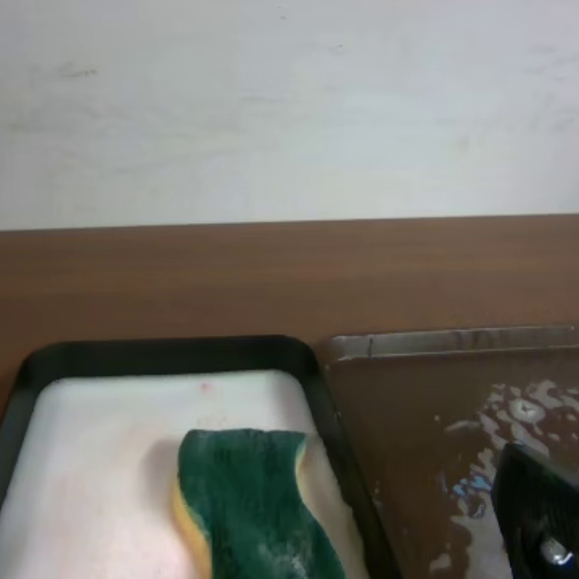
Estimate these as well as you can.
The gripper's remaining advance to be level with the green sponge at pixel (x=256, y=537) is 9.2 centimeters.
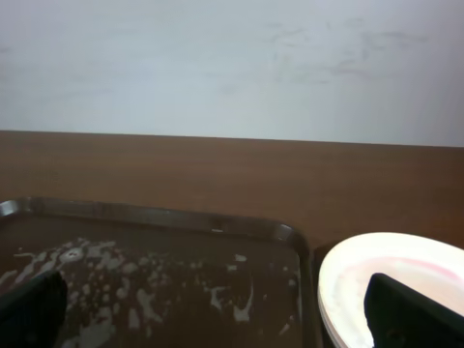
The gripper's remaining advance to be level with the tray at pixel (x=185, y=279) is 16.9 centimeters.
